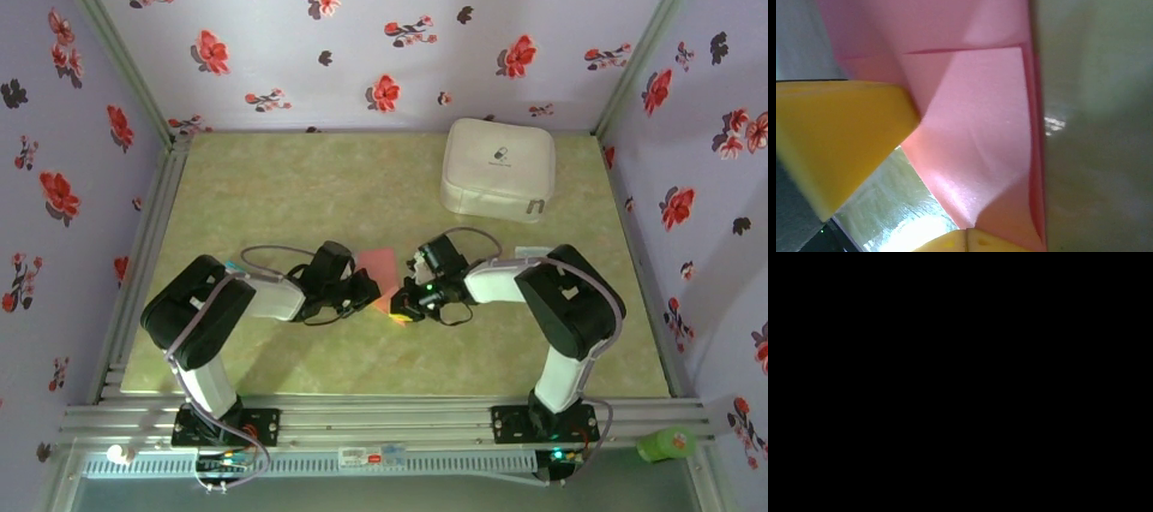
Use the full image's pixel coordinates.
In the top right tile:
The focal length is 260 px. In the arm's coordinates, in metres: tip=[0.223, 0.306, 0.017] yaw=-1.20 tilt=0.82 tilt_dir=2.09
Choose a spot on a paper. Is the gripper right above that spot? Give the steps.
Paper: at (973, 126)
Going straight down, the gripper lands at: (971, 236)
Gap right in the picture ≈ 0.003 m
Gap up in the picture ≈ 0.046 m
Picture right, in the arm's axes = (cos(yaw), sin(yaw)) = (cos(-1.20), sin(-1.20)) = (0.362, -0.932)
Picture up, in the arm's axes = (-sin(yaw), cos(yaw)) = (0.932, 0.362)
Move = gap right × picture right + gap up × picture up = 0.003 × (0.362, -0.932) + 0.046 × (0.932, 0.362) = (0.044, 0.014) m
Target = tip + move = (0.223, 0.306) + (0.044, 0.014) = (0.267, 0.320) m
Distance to move = √(0.044² + 0.014²) = 0.046 m
Lined up (within 0.02 m)? 0.046 ≥ 0.02, so no
